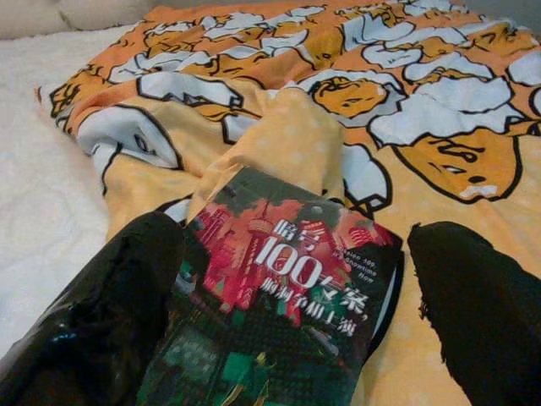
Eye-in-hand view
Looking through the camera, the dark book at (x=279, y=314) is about 208 mm away.
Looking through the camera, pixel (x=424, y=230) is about 97 mm away.
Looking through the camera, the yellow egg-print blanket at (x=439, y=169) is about 344 mm away.
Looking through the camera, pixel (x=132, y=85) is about 415 mm away.
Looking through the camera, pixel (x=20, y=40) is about 1041 mm away.
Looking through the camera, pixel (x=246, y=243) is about 240 mm away.
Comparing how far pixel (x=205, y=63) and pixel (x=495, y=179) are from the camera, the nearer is pixel (x=495, y=179).
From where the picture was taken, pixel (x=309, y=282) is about 224 mm away.
